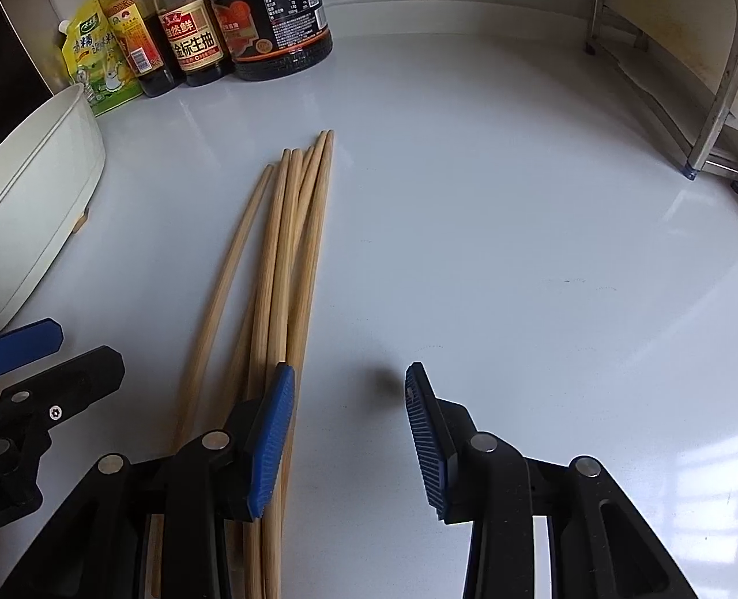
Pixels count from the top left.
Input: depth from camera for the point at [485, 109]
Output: Approximately 21.3 centimeters.
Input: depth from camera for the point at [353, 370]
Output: Approximately 13.8 centimeters.
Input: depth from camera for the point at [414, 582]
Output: Approximately 9.5 centimeters.
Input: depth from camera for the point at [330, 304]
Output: Approximately 15.3 centimeters.
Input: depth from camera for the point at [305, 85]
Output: Approximately 25.6 centimeters.
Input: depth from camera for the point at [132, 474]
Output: Approximately 6.2 centimeters.
